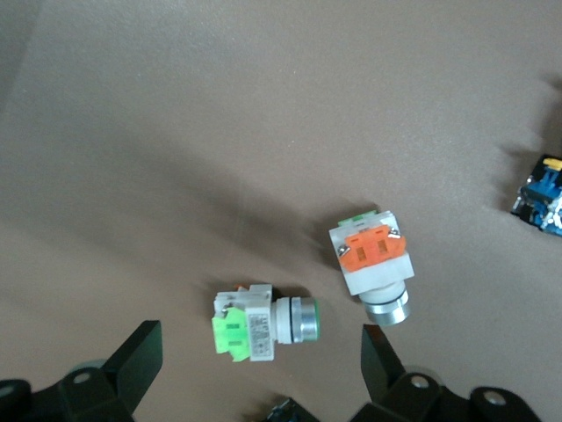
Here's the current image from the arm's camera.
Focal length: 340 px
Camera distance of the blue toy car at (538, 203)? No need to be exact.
Approx. 7 in.
